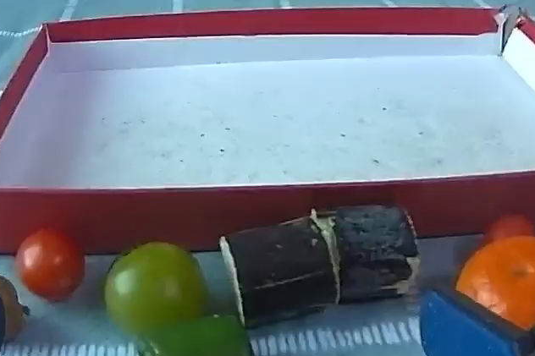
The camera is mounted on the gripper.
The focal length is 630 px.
Please say whether the red box at (x=266, y=114) appears left or right of the green tomato at (x=153, y=286) in the photo.
right
left or right: which way does the green tomato at (x=153, y=286) go to reach the red tomato at (x=50, y=263)?
left
which direction in depth does the red tomato at (x=50, y=263) travel to get to the red box at (x=266, y=114): farther from the camera or closer to it?
farther
If the robot picked up the red tomato at (x=50, y=263) and carried it over to the red box at (x=266, y=114), would it move up or down in the image?
up
